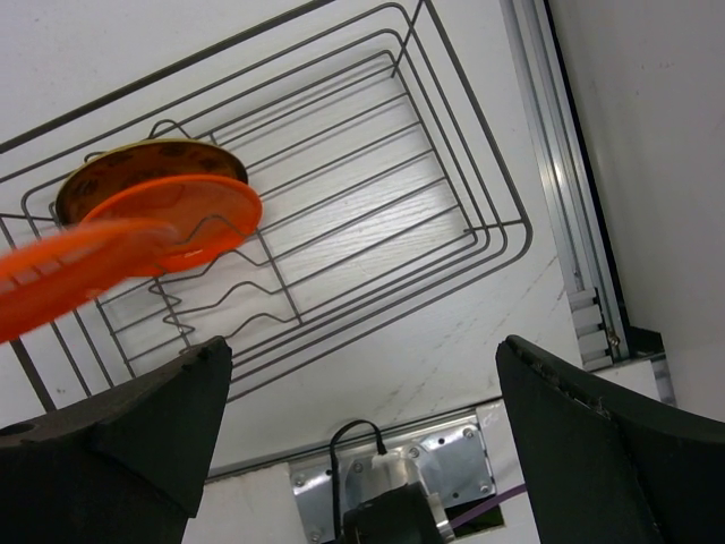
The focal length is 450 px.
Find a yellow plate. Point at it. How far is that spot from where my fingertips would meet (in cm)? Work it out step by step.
Where the fingertips would meet: at (362, 345), depth: about 14.9 cm
Yellow plate: at (125, 167), depth: about 32.5 cm
Ahead = object depth - fingertip depth = 32.5 - 14.9 = 17.6 cm
Right of the fingertips: about -17.7 cm
Down from the fingertips: about -10.3 cm
Straight-line distance = sqrt(ahead^2 + right^2 + down^2) = sqrt(17.6^2 + (-17.7)^2 + (-10.3)^2) = 27.0 cm
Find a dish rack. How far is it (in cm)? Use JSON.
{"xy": [343, 102], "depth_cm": 44.8}
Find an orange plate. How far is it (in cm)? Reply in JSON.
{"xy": [195, 201], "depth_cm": 35.2}
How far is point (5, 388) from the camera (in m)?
0.44
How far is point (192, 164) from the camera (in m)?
0.34
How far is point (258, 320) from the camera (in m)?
0.45
